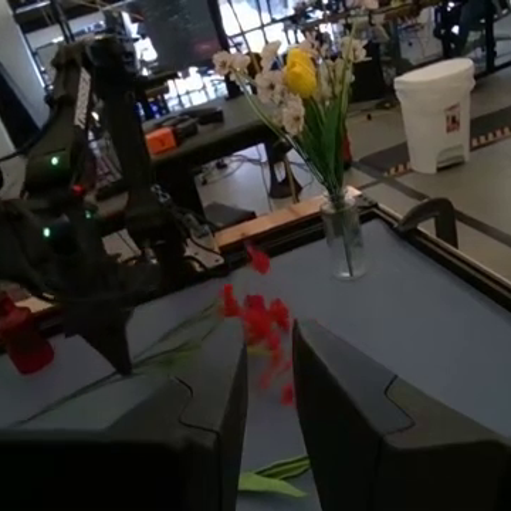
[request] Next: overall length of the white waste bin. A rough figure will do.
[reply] 0.6 metres
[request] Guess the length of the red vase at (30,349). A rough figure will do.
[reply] 0.1 metres
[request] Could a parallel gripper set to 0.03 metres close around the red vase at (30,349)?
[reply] no
